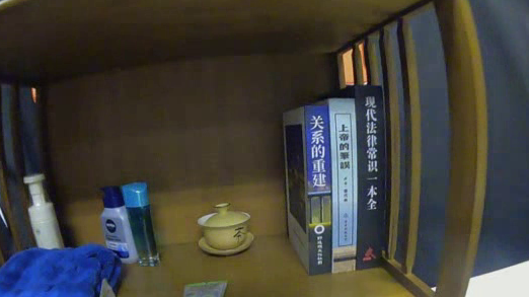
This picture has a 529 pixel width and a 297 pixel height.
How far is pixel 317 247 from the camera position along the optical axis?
0.402 m

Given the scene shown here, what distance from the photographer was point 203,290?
13.62 inches

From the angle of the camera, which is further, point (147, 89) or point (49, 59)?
point (147, 89)

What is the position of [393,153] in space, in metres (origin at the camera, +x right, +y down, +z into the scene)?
(0.158, 0.002, 0.390)

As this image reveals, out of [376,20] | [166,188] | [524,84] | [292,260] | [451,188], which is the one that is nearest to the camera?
[451,188]

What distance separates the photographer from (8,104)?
1.322 feet

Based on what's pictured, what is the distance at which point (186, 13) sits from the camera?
33.4 centimetres

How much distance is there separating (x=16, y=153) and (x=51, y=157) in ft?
0.396

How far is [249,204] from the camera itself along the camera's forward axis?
583 millimetres

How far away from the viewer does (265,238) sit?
0.566 metres

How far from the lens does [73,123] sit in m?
0.539

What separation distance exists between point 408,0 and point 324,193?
0.915 ft

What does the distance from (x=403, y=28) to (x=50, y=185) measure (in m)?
0.634

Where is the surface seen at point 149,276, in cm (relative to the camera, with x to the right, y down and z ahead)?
(-16.9, 20.3, 42.2)

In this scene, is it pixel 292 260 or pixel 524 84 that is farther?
pixel 524 84

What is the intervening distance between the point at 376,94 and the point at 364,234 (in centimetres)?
20.8

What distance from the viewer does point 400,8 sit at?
1.059ft

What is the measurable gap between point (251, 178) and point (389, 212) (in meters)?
0.260

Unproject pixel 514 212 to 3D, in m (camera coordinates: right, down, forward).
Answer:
(0.942, 0.216, 0.977)

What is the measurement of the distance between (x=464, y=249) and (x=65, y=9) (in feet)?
1.454

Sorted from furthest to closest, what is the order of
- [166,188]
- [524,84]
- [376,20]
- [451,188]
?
[524,84], [166,188], [376,20], [451,188]

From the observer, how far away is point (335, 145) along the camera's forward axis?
1.297 feet

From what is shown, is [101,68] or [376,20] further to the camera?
[101,68]
